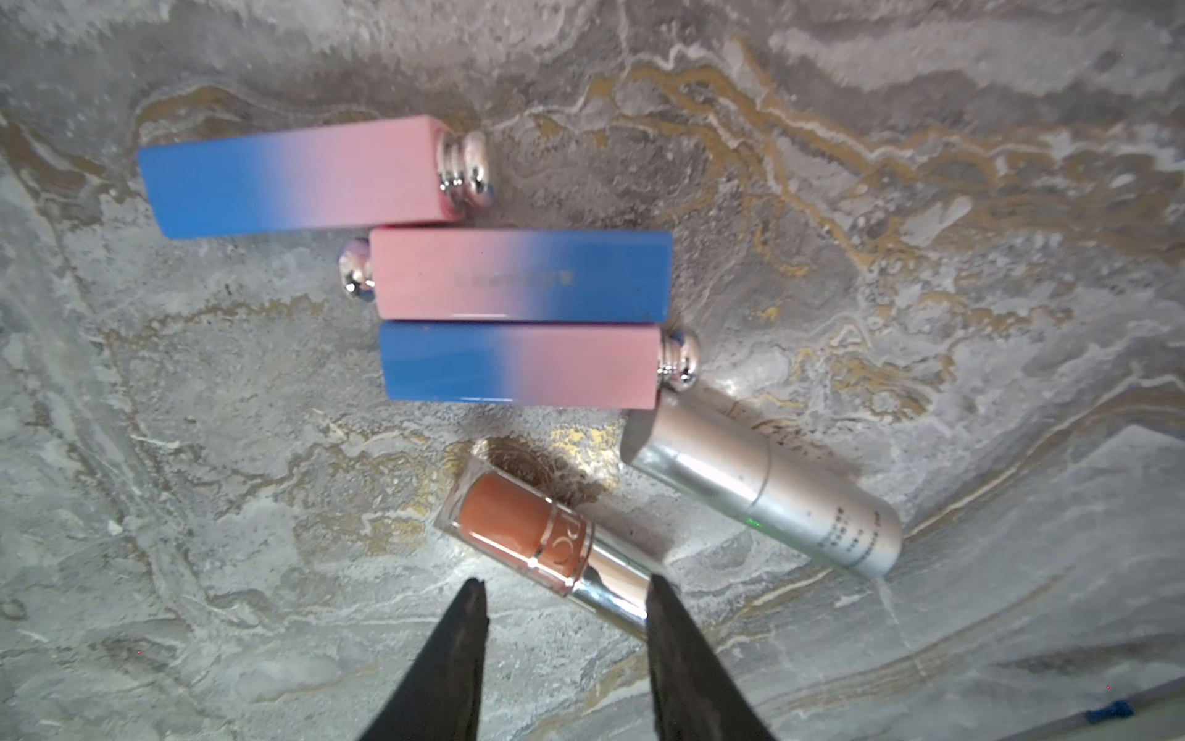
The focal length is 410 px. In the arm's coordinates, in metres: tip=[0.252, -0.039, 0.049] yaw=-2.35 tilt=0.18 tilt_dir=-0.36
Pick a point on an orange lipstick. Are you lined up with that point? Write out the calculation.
Orange lipstick: pixel (519, 525)
Going straight down, the gripper lands at: (579, 519)
Offset right in the image: about -0.018 m
Offset up in the image: about 0.001 m
Image right, in the arm's axes = (cos(yaw), sin(yaw)) = (cos(-2.35), sin(-2.35)) = (-0.703, -0.711)
Image up, in the arm's axes = (-sin(yaw), cos(yaw)) = (0.711, -0.703)
Move = offset right * image right + offset up * image up = -0.018 * (-0.703, -0.711) + 0.001 * (0.711, -0.703) = (0.013, 0.012) m
New position = tip + move = (0.252, -0.039) + (0.013, 0.012) = (0.265, -0.027) m
Distance to move = sqrt(0.013^2 + 0.012^2) = 0.018 m
Lined up (within 0.02 m)? 0.018 < 0.02, so yes
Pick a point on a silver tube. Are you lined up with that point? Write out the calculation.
Silver tube: pixel (769, 488)
Going straight down, the gripper lands at: (579, 519)
Offset right in the image: about 0.049 m
Offset up in the image: about 0.017 m
Image right, in the arm's axes = (cos(yaw), sin(yaw)) = (cos(-2.35), sin(-2.35)) = (-0.703, -0.711)
Image up, in the arm's axes = (-sin(yaw), cos(yaw)) = (0.711, -0.703)
Move = offset right * image right + offset up * image up = 0.049 * (-0.703, -0.711) + 0.017 * (0.711, -0.703) = (-0.022, -0.047) m
New position = tip + move = (0.252, -0.039) + (-0.022, -0.047) = (0.230, -0.086) m
Distance to move = sqrt((-0.022)^2 + (-0.047)^2) = 0.052 m
Lined up (within 0.02 m)? 0.052 >= 0.02, so no
